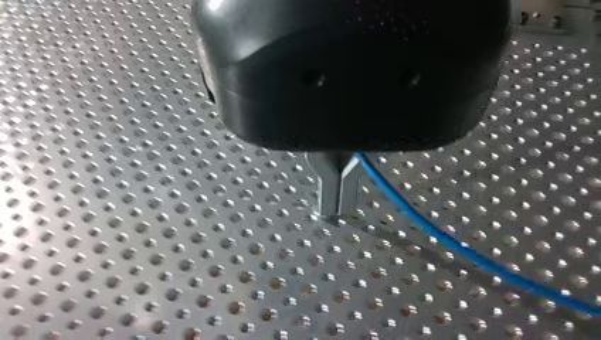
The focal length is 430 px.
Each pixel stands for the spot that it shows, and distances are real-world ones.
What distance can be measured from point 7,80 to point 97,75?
8.1 centimetres

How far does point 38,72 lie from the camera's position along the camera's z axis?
388mm

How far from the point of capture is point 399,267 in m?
0.272

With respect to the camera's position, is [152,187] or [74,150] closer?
[152,187]

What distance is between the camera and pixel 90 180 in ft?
1.040

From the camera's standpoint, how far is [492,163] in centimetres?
31.7

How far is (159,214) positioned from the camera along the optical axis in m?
0.299

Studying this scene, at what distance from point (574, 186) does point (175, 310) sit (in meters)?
0.281

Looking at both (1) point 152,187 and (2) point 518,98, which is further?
(2) point 518,98

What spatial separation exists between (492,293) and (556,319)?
0.120ft

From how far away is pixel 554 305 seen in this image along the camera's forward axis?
0.256m

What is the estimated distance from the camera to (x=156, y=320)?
0.839 ft

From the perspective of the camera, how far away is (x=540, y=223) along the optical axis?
0.291m

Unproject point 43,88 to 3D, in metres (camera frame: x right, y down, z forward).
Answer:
(-0.230, -0.083, 0.379)

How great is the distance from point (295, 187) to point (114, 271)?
0.429 ft

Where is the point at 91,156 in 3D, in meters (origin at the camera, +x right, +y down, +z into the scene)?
(-0.164, -0.021, 0.332)

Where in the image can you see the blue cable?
(455, 245)

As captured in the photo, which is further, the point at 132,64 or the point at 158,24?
the point at 158,24
